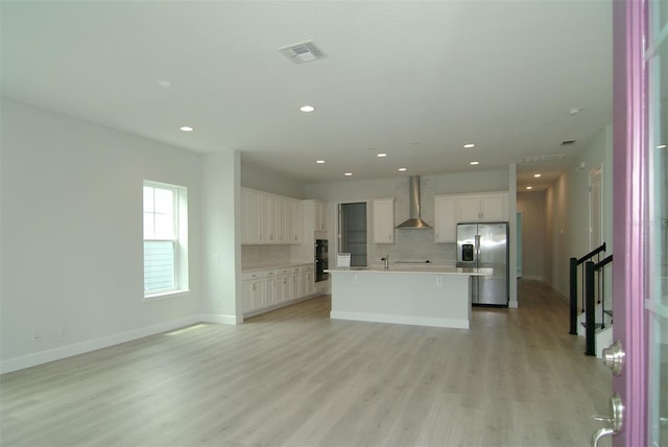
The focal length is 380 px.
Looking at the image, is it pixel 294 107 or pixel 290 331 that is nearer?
pixel 294 107

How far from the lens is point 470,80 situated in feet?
11.6

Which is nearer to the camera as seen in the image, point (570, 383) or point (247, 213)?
point (570, 383)

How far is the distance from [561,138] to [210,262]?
5.89 m

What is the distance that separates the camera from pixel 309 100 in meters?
4.03

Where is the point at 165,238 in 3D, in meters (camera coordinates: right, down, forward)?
(-2.69, 0.24, 6.00)

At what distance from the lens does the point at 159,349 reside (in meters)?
4.84

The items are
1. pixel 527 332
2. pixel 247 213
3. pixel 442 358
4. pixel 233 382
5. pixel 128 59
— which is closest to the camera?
pixel 128 59

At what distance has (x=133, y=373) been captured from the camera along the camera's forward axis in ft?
13.0

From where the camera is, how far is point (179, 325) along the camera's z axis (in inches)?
237

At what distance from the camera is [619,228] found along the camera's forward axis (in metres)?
0.87

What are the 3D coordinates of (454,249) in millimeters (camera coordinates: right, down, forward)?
(2717, 576, 8484)

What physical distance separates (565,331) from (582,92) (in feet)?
11.6

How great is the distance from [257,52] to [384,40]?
100cm

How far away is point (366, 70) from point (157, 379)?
3.60 metres

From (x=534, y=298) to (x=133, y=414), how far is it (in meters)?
8.40

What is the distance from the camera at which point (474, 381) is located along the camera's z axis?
11.9ft

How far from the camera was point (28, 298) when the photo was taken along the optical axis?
13.5 feet

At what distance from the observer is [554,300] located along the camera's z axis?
8.34 m

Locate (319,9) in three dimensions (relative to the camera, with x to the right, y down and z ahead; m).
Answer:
(-0.09, -1.38, 2.43)

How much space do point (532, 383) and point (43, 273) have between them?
531 cm

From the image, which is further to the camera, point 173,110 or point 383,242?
point 383,242

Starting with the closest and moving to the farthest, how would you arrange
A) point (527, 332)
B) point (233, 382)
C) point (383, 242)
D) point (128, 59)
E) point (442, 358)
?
point (128, 59) → point (233, 382) → point (442, 358) → point (527, 332) → point (383, 242)
